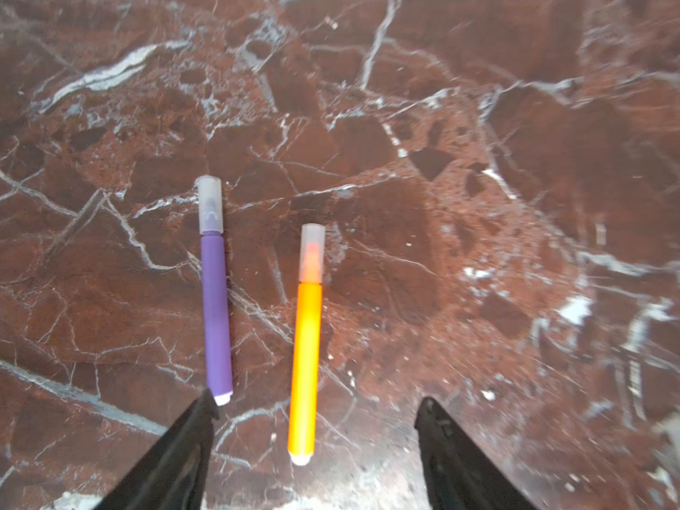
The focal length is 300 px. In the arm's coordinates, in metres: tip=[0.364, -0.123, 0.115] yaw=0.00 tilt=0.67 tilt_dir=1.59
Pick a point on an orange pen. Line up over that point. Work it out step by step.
Orange pen: pixel (308, 318)
Going straight down, the gripper lands at: (316, 363)
Gap right in the picture ≈ -0.005 m
Gap up in the picture ≈ 0.025 m
Picture right, in the arm's axes = (cos(yaw), sin(yaw)) = (cos(0.00), sin(0.00)) = (1.000, 0.000)
Picture up, in the arm's axes = (-sin(yaw), cos(yaw)) = (0.000, 1.000)
Move = gap right × picture right + gap up × picture up = -0.005 × (1.000, 0.000) + 0.025 × (0.000, 1.000) = (-0.005, 0.025) m
Target = tip + move = (0.364, -0.123) + (-0.005, 0.025) = (0.359, -0.098) m
Length of the move = √((-0.005)² + 0.025²) = 0.025 m
Already lined up (within 0.02 m)? 0.025 ≥ 0.02, so no
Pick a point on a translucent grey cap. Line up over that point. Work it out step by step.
Translucent grey cap: pixel (206, 183)
Going straight down, the gripper lands at: (316, 363)
Gap right in the picture ≈ -0.074 m
Gap up in the picture ≈ 0.108 m
Picture right, in the arm's axes = (cos(yaw), sin(yaw)) = (cos(0.00), sin(0.00)) = (1.000, 0.000)
Picture up, in the arm's axes = (-sin(yaw), cos(yaw)) = (0.000, 1.000)
Move = gap right × picture right + gap up × picture up = -0.074 × (1.000, 0.000) + 0.108 × (0.000, 1.000) = (-0.074, 0.108) m
Target = tip + move = (0.364, -0.123) + (-0.074, 0.108) = (0.290, -0.015) m
Length of the move = √((-0.074)² + 0.108²) = 0.131 m
Already lined up (within 0.02 m)? 0.131 ≥ 0.02, so no
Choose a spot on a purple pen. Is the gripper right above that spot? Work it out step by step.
Purple pen: pixel (215, 305)
Going straight down, the gripper lands at: (316, 363)
Gap right in the picture ≈ -0.064 m
Gap up in the picture ≈ 0.033 m
Picture right, in the arm's axes = (cos(yaw), sin(yaw)) = (cos(0.00), sin(0.00)) = (1.000, 0.000)
Picture up, in the arm's axes = (-sin(yaw), cos(yaw)) = (0.000, 1.000)
Move = gap right × picture right + gap up × picture up = -0.064 × (1.000, 0.000) + 0.033 × (0.000, 1.000) = (-0.064, 0.033) m
Target = tip + move = (0.364, -0.123) + (-0.064, 0.033) = (0.300, -0.090) m
Length of the move = √((-0.064)² + 0.033²) = 0.072 m
Lined up (within 0.02 m)? 0.072 ≥ 0.02, so no
